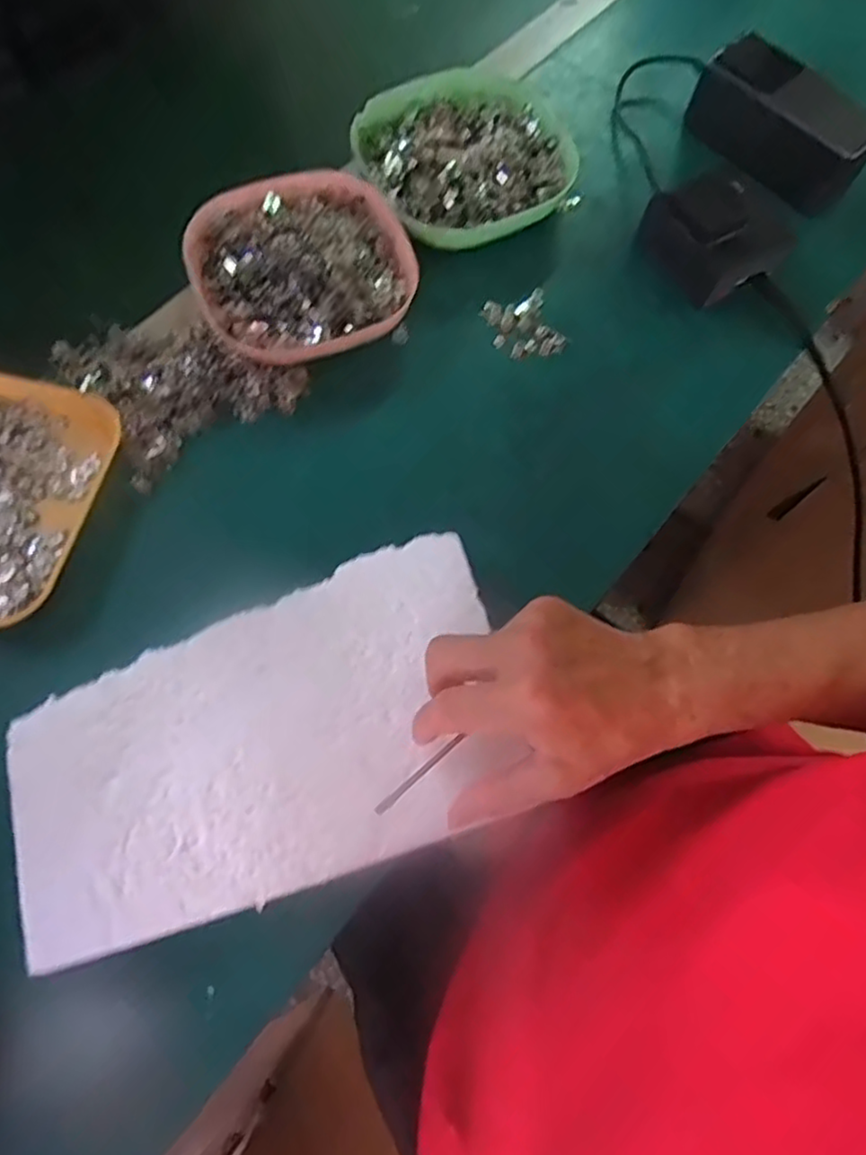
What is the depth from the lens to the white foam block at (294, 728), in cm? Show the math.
Edge pixels: (10, 812), (488, 629)
Actual size across the view ~ 25.7 cm
Size in the image = sqrt((488 - 10)**2 + (812 - 629)**2) = 512 px
Focal length ~ 680 px
Distance = focal length * actual size / size in the image = 680 * 25.7 / 512 = 34.1 cm
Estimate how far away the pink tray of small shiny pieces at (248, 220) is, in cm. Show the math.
Edge pixels: (184, 265), (418, 265)
Actual size across the view ~ 15.1 cm
Size in the image = 418 - 184 = 234 px
Distance = focal length * actual size / size in the image = 680 * 15.1 / 234 = 43.9 cm
